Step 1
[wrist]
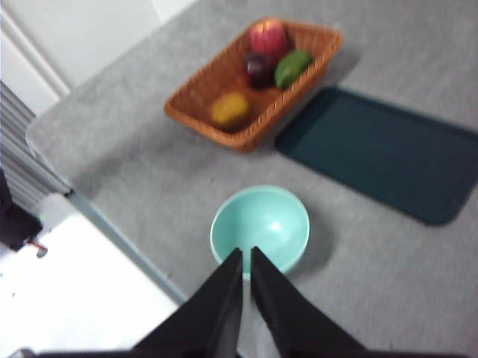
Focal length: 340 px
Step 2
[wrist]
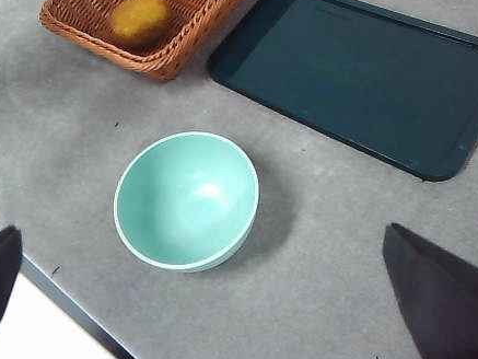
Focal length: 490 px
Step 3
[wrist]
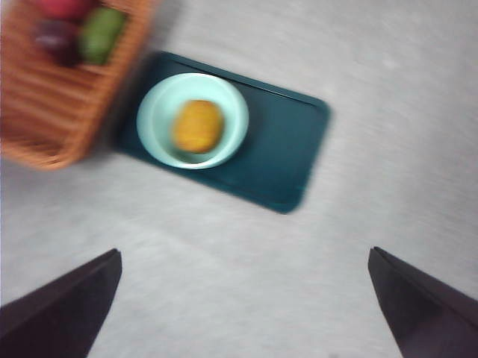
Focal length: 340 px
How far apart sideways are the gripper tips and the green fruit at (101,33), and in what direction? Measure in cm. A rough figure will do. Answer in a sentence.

The lateral move that lines the hand up with the green fruit at (101,33) is 18 centimeters left.

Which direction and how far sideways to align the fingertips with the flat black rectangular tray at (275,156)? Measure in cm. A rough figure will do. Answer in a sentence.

In the left-right direction, the flat black rectangular tray at (275,156) is displaced from the claw by 4 centimeters right.

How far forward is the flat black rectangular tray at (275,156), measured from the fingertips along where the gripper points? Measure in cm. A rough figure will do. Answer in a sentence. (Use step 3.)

The remaining forward travel before the fingers are even with the flat black rectangular tray at (275,156) is 31 centimeters.

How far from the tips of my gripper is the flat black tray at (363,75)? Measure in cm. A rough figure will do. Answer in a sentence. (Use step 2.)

The distance separating the flat black tray at (363,75) from the fingertips is 40 centimeters.

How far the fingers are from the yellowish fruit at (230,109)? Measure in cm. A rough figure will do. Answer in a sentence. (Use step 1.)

The Euclidean distance from the gripper fingertips to the yellowish fruit at (230,109) is 44 centimeters.

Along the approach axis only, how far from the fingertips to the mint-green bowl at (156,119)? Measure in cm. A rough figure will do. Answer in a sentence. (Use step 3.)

The forward distance from the fingertips along the gripper's pointing direction to the mint-green bowl at (156,119) is 30 centimeters.

